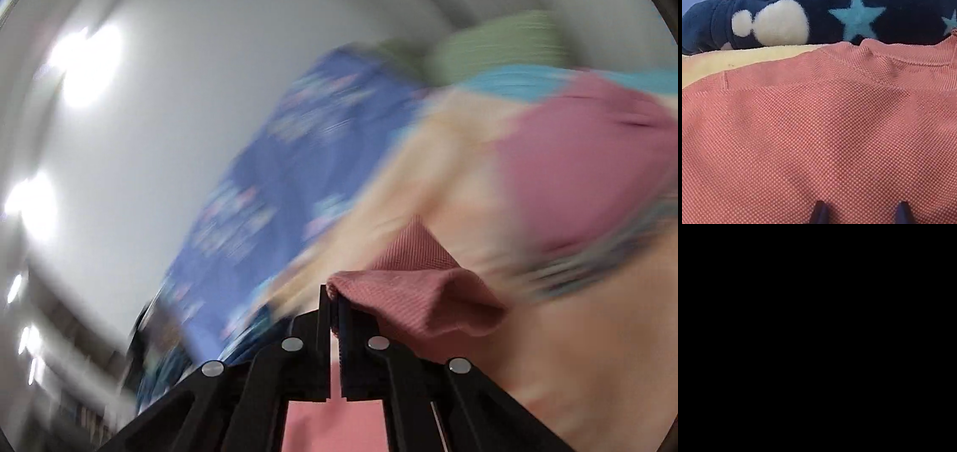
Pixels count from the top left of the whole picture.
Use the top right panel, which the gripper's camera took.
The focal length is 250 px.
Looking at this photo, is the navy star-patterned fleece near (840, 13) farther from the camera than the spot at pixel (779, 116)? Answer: yes
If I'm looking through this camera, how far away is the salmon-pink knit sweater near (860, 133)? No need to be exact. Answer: The depth of the salmon-pink knit sweater near (860, 133) is 13 cm.
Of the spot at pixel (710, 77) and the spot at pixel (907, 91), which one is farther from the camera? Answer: Between the spot at pixel (907, 91) and the spot at pixel (710, 77), the more distant from the lens is the spot at pixel (710, 77).
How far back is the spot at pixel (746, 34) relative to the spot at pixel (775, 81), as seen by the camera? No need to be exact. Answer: The spot at pixel (746, 34) is farther from the camera than the spot at pixel (775, 81) by 7 cm.
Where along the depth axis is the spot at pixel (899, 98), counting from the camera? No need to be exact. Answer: From the viewpoint of this photo, the spot at pixel (899, 98) is 15 cm away.
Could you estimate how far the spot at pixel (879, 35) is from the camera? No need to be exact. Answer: Measured from the camera, the spot at pixel (879, 35) is 23 cm away.
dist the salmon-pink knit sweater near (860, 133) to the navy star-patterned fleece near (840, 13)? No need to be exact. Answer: The real-world distance between the salmon-pink knit sweater near (860, 133) and the navy star-patterned fleece near (840, 13) is approximately 14 cm.
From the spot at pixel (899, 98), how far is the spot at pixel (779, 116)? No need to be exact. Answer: The direct distance between the spot at pixel (899, 98) and the spot at pixel (779, 116) works out to 8 cm.
